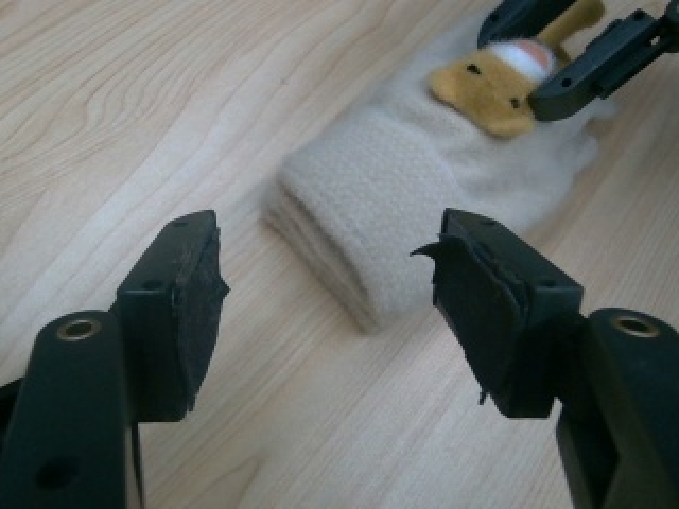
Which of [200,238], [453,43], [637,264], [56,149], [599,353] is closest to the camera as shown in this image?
[599,353]

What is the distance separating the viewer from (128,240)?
17.6cm

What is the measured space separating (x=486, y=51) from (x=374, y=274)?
0.088 meters

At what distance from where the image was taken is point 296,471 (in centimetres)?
15.8

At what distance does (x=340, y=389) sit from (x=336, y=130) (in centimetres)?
9.9

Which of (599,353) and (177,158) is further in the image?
(177,158)

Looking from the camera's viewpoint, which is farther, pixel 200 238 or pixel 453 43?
pixel 453 43

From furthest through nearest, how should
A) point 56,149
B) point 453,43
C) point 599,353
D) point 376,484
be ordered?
point 453,43 → point 56,149 → point 376,484 → point 599,353

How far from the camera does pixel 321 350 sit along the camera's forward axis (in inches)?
6.98

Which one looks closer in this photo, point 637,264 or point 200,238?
point 200,238

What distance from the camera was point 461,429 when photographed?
0.179 meters

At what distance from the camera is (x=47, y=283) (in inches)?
6.36

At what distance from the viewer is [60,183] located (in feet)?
0.583

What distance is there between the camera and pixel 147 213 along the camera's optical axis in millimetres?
182

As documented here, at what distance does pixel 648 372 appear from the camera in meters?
0.065

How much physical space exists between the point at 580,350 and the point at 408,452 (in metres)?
0.109

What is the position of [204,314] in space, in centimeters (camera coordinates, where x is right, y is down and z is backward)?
(-2.6, 1.2, -8.7)

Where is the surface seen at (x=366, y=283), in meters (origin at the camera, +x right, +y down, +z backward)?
(0.009, 0.010, -0.163)

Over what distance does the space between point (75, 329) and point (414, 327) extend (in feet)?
0.468

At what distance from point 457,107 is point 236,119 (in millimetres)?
100

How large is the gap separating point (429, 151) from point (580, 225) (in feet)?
0.355

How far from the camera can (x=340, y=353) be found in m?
0.179

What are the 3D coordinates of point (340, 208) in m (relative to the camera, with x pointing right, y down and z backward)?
(0.000, -0.016, -0.161)
